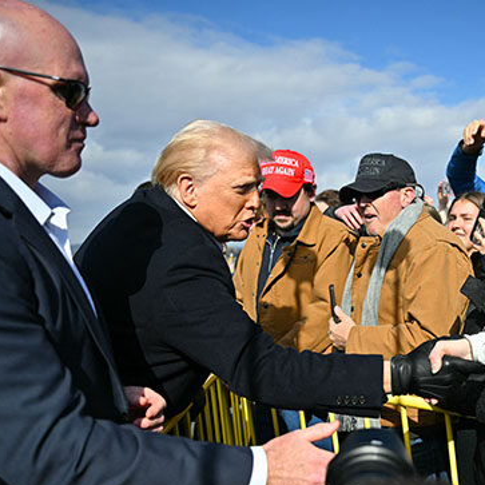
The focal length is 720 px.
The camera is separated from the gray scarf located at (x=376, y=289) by 1.961 meters.
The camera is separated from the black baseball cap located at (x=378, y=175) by 2.128 meters.
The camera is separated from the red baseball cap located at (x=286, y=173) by 2.403 meters.
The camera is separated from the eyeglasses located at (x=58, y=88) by 1.097 meters.
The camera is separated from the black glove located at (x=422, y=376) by 1.400 meters.
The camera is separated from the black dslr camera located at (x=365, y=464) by 0.853 meters.
